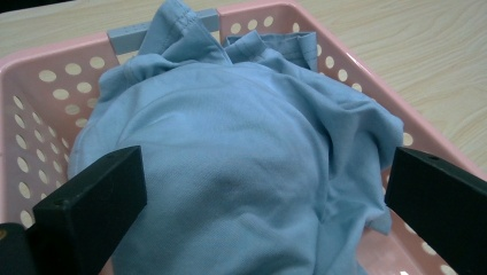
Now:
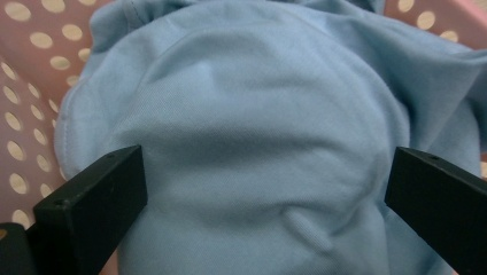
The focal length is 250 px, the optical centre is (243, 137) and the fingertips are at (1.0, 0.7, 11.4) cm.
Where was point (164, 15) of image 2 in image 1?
[153, 76]
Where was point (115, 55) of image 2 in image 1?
[117, 104]
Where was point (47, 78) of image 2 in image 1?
[61, 121]
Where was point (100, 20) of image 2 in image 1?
[106, 79]
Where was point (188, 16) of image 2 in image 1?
[170, 77]
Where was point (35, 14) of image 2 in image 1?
[59, 77]
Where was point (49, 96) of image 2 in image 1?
[62, 136]
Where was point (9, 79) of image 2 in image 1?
[37, 124]
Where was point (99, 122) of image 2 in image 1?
[100, 153]
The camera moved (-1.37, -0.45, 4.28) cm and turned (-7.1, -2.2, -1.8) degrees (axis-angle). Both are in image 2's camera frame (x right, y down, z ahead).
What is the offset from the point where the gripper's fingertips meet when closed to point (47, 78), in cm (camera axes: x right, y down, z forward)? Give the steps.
Match in image 1: (61, 121)
Lens distortion: small
Without the rotation = (61, 121) rotated by (7.1, 2.2, 1.8) degrees = (73, 85)
Parallax in x = 73 - 47 = 26 px
Pixels from centre = 73 - 243 = -170 px
Depth = (focal length · move right - pixels from centre · move ahead) / parallax = (250 · (-1.37) - (-170) · 4.28) / 26 = (-342.5 - (-727.6)) / 26 = 385.1 / 26 = 14.8 cm
Right of the camera = (x - centre x) · depth / focal length = (47 - 243) · 14.8 / 250 = -11.6 cm
Down from the camera = (y - centre y) · depth / focal length = (78 - 137) · 14.8 / 250 = -3.5 cm
Offset = (right, down, depth) - fingertips = (-11.6, -3.5, 14.8) - (1.0, 0.7, 11.4) = (-12.6, -4.2, 3.4) cm
Between the fingers? no
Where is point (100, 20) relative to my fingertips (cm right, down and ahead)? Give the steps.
Match in image 1: (106, 79)
Lens distortion: small, but the parallax is too slight for a reliable depth
Estimated depth ≈ 12.9 cm
Right of the camera ≈ -7.5 cm
Down from the camera ≈ -6.2 cm
Offset = (right, down, depth) - fingertips = (-7.5, -6.2, 12.9) - (1.0, 0.7, 11.4) = (-8.5, -6.9, 1.5) cm
Between the fingers? no
